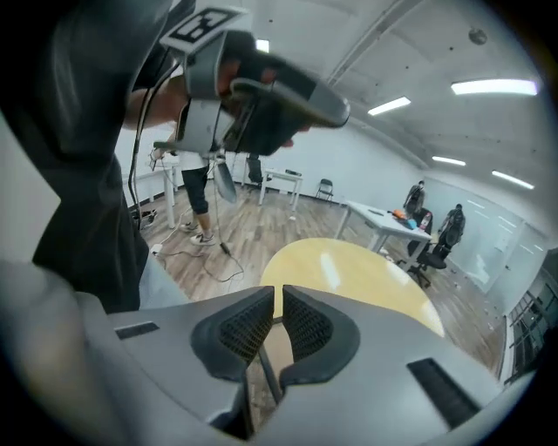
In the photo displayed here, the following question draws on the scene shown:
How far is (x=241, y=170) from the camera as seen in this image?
397.3 cm

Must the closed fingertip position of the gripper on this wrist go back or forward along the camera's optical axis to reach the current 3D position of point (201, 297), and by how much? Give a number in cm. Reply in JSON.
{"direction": "forward", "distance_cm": 73.9}

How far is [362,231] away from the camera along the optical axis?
2.670 metres

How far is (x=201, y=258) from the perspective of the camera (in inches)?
46.83

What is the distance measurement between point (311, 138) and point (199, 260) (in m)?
4.386

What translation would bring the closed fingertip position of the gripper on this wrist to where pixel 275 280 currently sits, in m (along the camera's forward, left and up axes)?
(0.209, -0.002, -0.095)

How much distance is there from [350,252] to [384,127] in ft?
16.682

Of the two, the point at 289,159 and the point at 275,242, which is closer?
the point at 275,242

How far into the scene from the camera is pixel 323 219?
9.628ft

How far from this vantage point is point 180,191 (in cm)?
268.2

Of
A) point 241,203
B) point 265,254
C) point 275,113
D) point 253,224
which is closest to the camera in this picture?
point 275,113

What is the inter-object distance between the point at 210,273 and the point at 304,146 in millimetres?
4261

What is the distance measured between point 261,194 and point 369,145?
4.145 m

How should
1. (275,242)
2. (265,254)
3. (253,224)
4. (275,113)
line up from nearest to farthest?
(275,113) → (265,254) → (275,242) → (253,224)

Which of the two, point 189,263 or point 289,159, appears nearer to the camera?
point 189,263

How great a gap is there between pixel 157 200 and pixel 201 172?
192.5 centimetres

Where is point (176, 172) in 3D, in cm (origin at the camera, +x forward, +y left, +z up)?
(234.8, 215.9, 105.7)

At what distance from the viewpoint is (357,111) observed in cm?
290.5

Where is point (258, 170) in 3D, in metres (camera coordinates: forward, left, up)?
(3.687, 0.537, 1.482)

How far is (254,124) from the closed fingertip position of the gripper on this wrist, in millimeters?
149

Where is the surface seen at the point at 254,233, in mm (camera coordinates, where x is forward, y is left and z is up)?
(1819, 318, -167)

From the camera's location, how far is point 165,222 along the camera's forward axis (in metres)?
1.532

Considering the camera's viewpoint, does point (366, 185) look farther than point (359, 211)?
Yes

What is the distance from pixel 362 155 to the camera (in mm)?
3826

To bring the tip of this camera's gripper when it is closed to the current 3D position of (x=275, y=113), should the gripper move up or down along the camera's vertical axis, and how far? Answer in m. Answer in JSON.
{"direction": "up", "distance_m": 0.149}

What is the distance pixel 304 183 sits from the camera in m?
4.364

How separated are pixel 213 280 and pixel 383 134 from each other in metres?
5.517
